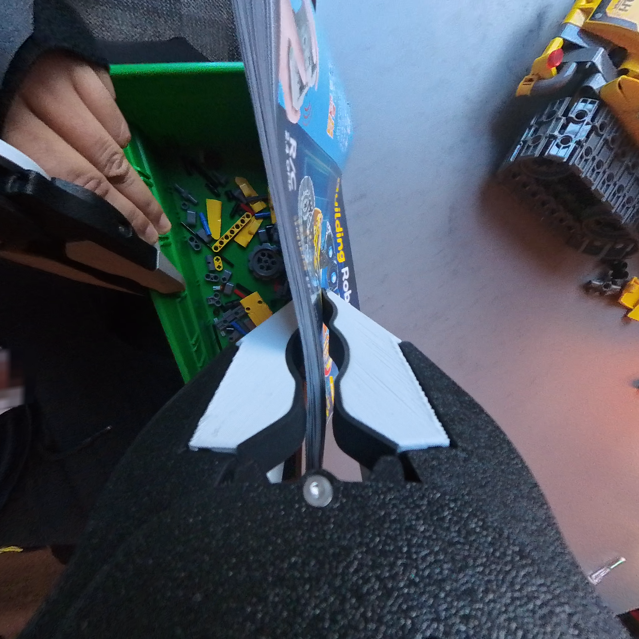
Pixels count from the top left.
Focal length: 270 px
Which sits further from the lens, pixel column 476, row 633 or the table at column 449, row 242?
the table at column 449, row 242
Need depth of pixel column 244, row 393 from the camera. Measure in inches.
3.0 inches
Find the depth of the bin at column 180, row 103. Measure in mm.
193 millimetres
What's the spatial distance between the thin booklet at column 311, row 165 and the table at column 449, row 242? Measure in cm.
14.6 centimetres
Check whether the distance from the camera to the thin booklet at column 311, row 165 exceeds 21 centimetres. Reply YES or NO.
NO
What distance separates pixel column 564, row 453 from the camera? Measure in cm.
30.0 centimetres
